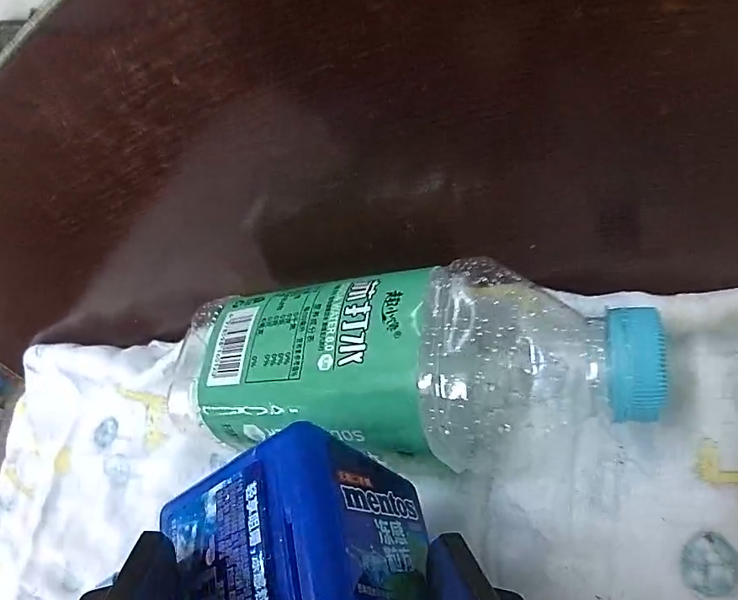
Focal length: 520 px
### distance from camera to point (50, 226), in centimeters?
The depth of point (50, 226) is 17.9 centimeters.

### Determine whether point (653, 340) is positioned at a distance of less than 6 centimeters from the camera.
no

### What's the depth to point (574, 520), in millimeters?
The estimated depth of point (574, 520) from the camera is 130 millimeters.

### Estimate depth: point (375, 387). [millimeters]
From where the picture was taken, point (375, 387) is about 125 millimeters away.

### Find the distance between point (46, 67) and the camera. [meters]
Measured from the camera, point (46, 67) is 0.118 meters away.

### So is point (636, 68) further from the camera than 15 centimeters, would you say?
no

